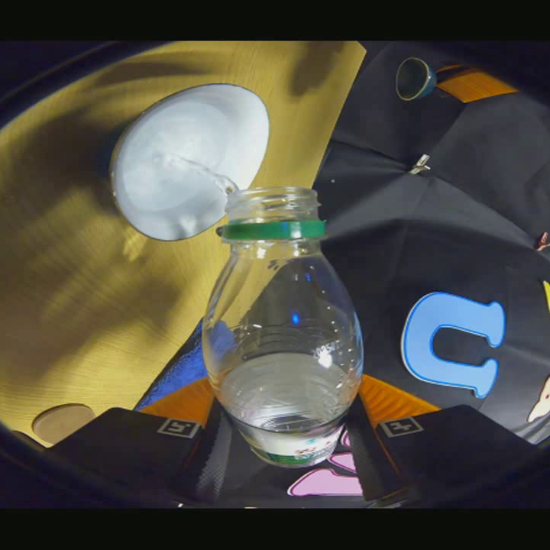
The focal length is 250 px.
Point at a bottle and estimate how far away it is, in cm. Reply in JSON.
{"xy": [281, 331], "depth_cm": 8.4}
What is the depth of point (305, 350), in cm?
8.5
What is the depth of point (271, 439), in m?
0.10
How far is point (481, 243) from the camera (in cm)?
62.6
